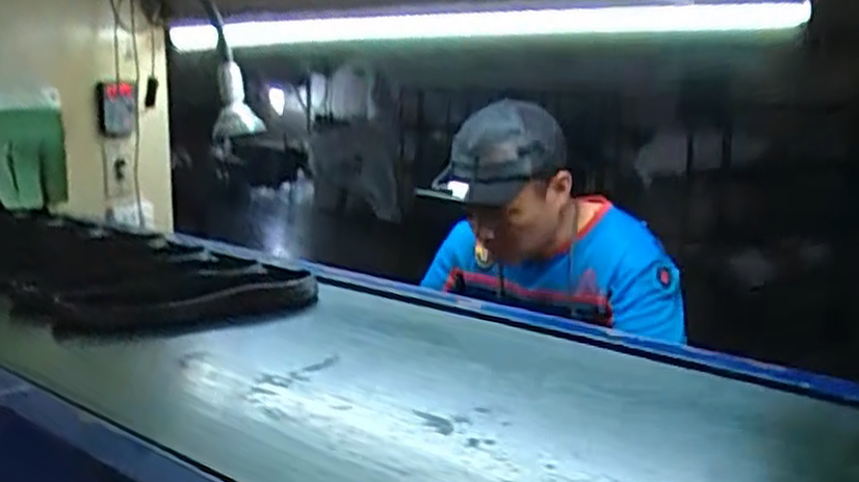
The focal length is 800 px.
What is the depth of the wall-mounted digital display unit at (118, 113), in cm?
143.1
